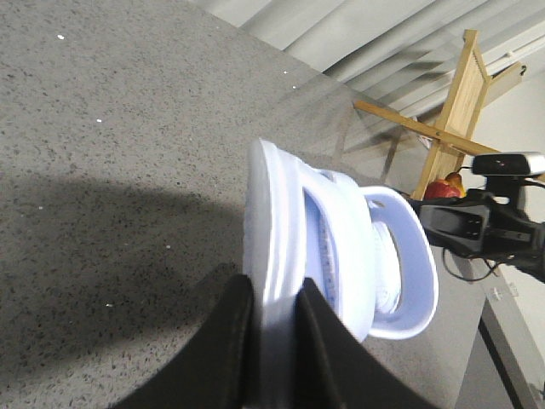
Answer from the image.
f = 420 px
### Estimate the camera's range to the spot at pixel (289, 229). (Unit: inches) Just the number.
5.1

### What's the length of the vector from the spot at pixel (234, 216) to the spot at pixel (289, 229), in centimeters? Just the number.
27.5

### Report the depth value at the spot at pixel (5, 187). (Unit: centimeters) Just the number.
23.6

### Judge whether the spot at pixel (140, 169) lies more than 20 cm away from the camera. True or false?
true

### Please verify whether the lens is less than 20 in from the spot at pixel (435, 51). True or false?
false

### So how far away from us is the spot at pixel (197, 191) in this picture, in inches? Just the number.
14.7

